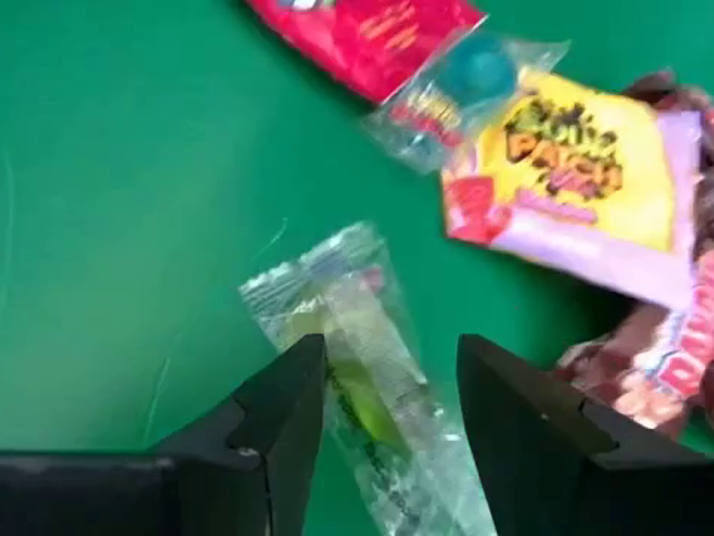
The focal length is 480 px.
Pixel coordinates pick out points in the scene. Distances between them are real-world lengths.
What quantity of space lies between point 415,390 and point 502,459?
1.65 inches

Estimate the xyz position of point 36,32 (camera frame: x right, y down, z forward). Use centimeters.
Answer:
(-8.2, -6.1, 11.8)

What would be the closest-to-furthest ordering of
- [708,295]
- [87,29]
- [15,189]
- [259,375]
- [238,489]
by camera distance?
1. [238,489]
2. [259,375]
3. [15,189]
4. [87,29]
5. [708,295]

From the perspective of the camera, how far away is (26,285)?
98 millimetres

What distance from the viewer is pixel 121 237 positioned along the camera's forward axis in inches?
4.30

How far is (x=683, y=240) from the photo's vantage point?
0.152 metres

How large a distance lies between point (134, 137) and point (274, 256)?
0.047 metres

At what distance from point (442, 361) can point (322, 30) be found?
10.7 centimetres

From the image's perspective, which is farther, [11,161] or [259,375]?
[11,161]

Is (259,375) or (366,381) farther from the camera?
(366,381)

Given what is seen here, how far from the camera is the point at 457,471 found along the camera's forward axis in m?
0.119

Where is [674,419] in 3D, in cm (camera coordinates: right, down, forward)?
(8.6, 4.1, 13.5)

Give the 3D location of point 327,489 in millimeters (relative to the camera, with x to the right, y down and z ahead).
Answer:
(-7, 50, 108)

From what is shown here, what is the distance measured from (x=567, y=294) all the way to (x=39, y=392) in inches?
5.93

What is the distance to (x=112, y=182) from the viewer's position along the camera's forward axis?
0.113 m

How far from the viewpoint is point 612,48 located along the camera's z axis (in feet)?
0.758

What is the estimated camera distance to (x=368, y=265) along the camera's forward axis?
13.2 centimetres

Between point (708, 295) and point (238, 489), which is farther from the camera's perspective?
point (708, 295)

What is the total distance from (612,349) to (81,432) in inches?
5.29

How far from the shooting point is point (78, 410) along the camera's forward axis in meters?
0.094

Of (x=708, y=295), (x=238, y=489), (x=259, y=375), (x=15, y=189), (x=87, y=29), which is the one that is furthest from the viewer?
(x=708, y=295)

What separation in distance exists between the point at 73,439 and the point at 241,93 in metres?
0.099

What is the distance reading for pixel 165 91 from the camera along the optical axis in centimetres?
12.7
